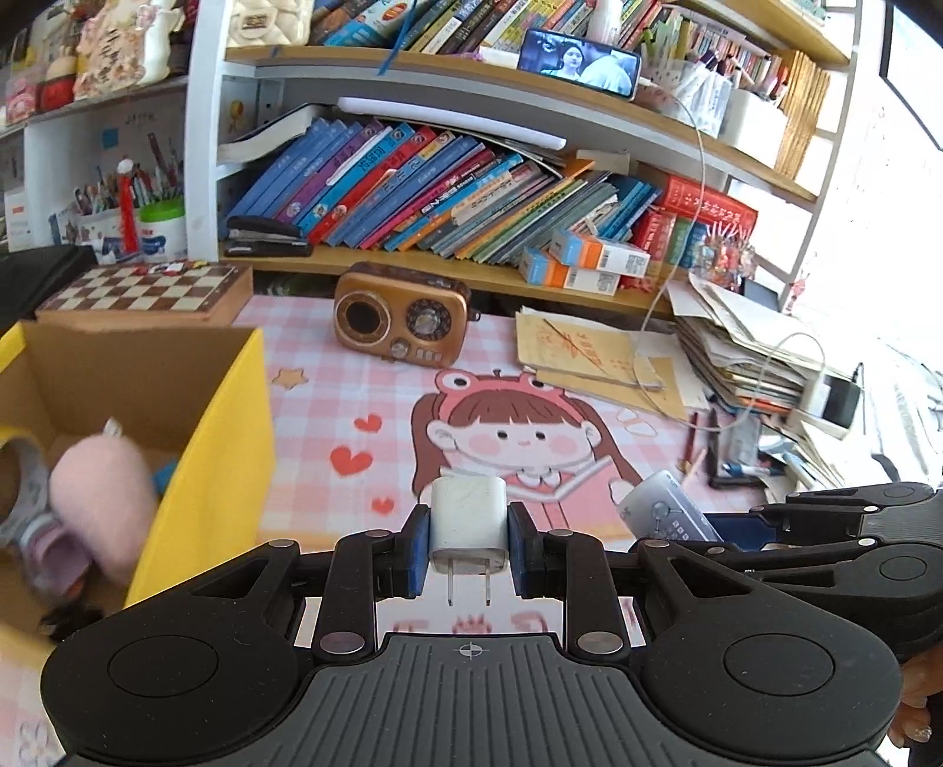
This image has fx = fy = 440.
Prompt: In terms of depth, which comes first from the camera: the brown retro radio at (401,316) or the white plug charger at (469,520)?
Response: white plug charger

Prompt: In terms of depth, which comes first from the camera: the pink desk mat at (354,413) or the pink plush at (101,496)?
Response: pink plush

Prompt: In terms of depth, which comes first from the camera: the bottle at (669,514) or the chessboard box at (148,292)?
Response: bottle

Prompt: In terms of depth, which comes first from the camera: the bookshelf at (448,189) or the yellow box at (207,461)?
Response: yellow box

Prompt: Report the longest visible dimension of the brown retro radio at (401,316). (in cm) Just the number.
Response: 13.7

